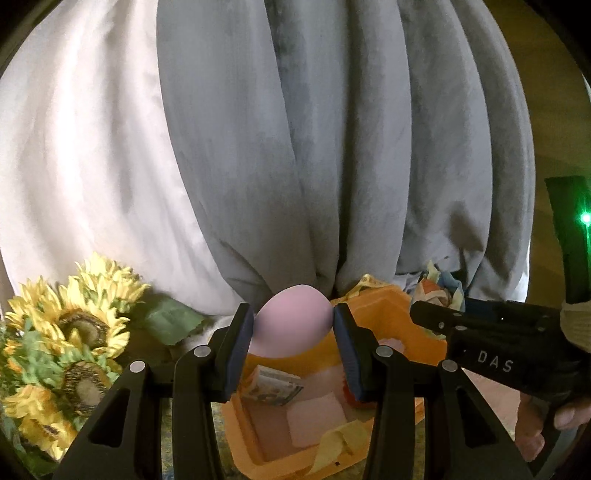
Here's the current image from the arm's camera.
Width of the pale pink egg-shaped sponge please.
approximately 36 mm
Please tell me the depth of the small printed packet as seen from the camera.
approximately 262 mm
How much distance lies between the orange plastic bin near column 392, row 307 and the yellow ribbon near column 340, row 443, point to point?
approximately 251 mm
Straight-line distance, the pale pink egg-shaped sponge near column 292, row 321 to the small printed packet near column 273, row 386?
approximately 206 mm
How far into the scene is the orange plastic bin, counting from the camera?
approximately 336 mm
